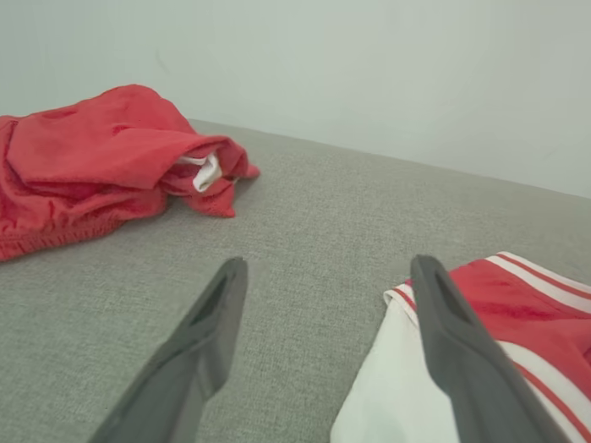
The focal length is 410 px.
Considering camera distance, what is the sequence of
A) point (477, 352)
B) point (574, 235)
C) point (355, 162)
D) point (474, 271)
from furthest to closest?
point (355, 162) → point (574, 235) → point (474, 271) → point (477, 352)

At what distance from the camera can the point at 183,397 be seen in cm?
7.1

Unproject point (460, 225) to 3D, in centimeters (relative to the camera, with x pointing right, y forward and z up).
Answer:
(13.3, 32.4, -0.3)

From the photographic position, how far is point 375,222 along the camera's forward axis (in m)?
0.312

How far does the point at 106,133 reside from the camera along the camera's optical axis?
30.4cm

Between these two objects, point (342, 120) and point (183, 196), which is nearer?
point (183, 196)

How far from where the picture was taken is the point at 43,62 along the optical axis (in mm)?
672

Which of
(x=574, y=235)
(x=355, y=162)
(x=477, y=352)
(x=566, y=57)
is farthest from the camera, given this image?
(x=566, y=57)

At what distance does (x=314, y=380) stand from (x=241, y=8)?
536mm

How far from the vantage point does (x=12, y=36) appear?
0.662 m

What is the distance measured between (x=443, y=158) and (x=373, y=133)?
0.369 ft

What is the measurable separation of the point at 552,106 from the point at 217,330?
2.060ft

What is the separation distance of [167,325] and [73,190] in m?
0.105

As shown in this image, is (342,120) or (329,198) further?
(342,120)

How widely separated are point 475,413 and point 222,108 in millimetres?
631

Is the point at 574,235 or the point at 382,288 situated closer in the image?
the point at 382,288

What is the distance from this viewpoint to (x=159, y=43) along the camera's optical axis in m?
0.624

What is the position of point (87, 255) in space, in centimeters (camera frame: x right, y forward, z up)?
(-12.6, 25.8, -2.1)

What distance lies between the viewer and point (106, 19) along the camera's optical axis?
62.4cm

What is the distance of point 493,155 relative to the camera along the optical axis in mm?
601

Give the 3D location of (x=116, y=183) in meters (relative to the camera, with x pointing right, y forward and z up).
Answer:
(-0.106, 0.255, 0.022)

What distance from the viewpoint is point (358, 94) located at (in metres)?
0.600

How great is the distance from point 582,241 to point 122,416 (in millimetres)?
378
